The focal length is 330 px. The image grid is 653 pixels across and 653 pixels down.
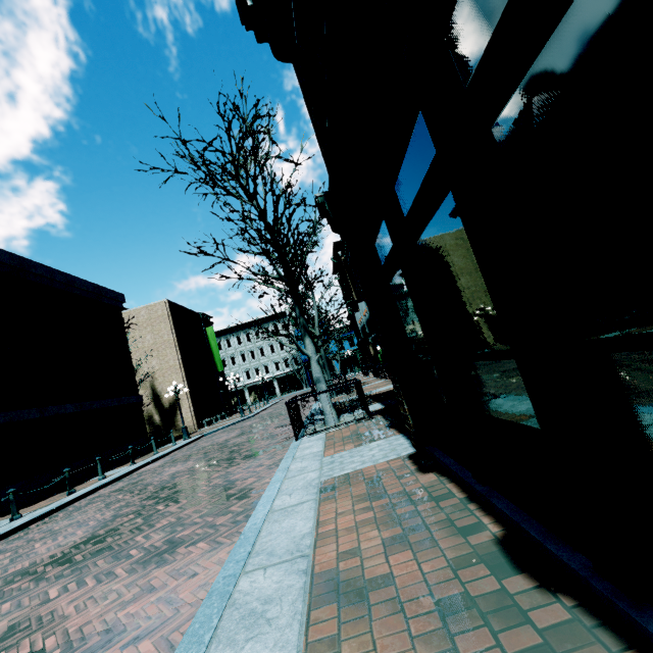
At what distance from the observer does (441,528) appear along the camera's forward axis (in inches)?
105

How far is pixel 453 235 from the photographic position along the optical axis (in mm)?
2416

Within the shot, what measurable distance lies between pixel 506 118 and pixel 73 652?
486cm

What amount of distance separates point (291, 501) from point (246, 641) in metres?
2.20

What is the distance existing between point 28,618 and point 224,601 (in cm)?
285

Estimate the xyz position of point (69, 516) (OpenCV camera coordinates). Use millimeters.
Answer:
(-6484, 4808, 8250)

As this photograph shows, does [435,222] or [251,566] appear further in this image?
[251,566]

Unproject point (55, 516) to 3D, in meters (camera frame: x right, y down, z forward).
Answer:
(-7.32, 5.14, 8.82)

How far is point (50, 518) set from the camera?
875 centimetres

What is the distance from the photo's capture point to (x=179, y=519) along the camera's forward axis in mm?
5348

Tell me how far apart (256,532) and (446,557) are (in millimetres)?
2144

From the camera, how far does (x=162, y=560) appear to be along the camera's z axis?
3.96m

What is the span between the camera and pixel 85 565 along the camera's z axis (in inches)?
180

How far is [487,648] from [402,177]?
328 cm

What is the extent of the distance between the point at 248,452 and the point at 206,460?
1877 millimetres

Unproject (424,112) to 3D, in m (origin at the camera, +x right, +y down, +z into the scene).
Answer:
(0.61, -1.33, 2.03)

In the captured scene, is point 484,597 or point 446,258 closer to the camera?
point 484,597

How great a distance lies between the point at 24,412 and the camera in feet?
42.7

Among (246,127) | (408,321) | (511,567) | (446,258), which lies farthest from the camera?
(246,127)

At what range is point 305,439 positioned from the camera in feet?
27.2

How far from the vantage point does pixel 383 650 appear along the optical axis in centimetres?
172

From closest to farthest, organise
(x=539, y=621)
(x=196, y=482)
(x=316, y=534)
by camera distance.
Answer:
(x=539, y=621), (x=316, y=534), (x=196, y=482)
